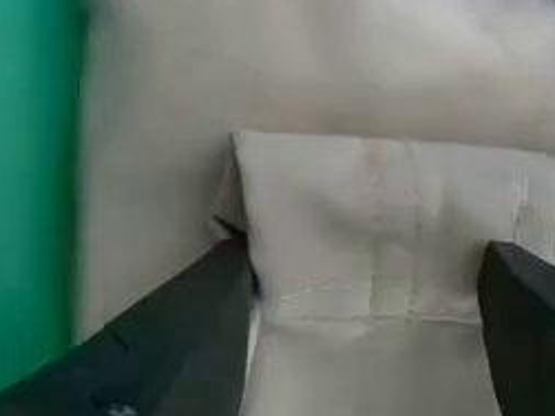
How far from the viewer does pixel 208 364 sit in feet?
0.252

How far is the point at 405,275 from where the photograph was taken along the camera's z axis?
0.114 meters

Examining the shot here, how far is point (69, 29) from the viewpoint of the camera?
0.439ft

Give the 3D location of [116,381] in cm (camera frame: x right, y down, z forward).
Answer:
(-1.4, 1.5, 6.5)

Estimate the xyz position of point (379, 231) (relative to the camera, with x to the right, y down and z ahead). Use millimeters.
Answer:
(16, 3, 112)

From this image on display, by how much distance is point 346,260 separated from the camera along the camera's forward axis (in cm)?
11.2

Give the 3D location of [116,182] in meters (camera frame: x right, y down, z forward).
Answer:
(-0.028, -0.005, 0.125)

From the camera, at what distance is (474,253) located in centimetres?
11.6

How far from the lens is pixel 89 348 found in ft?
0.233

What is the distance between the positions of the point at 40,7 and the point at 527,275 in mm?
97

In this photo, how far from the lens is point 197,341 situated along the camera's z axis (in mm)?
73

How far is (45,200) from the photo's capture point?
0.126 meters

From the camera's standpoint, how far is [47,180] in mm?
127
